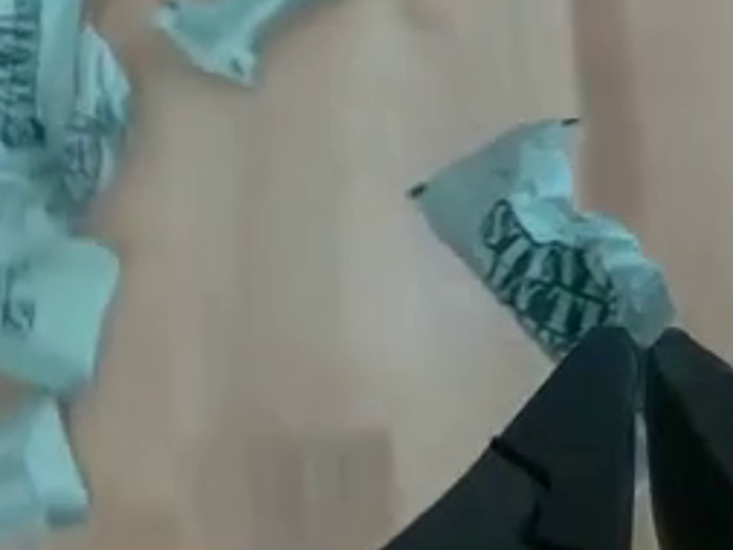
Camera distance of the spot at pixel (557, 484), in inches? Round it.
It's 3 inches away.

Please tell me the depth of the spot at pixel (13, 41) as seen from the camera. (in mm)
Somewhere near 209 millimetres.

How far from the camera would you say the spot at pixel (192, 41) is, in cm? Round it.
The camera is 20 centimetres from the spot at pixel (192, 41).

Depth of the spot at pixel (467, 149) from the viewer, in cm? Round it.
The spot at pixel (467, 149) sits about 20 centimetres away.

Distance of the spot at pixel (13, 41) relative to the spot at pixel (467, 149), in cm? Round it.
About 10 centimetres.

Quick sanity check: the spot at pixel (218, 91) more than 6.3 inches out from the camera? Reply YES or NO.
YES.

